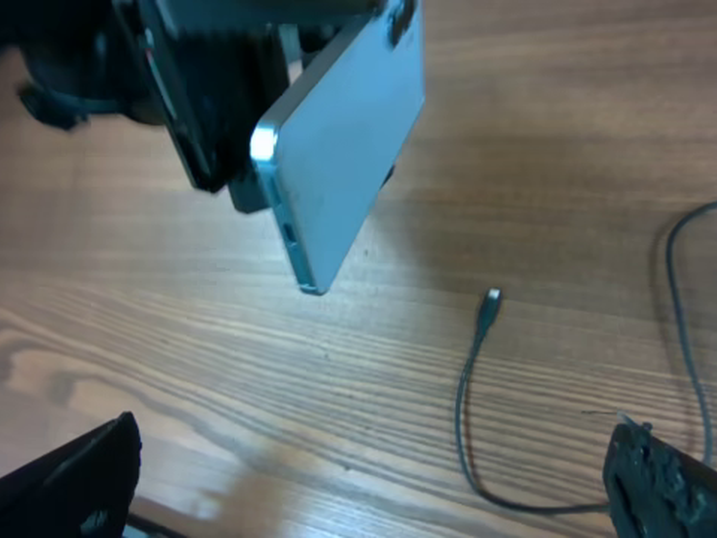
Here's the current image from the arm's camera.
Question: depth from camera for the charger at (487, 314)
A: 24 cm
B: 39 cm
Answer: B

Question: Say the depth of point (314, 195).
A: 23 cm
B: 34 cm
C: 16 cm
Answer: C

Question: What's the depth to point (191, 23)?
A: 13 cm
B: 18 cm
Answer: B

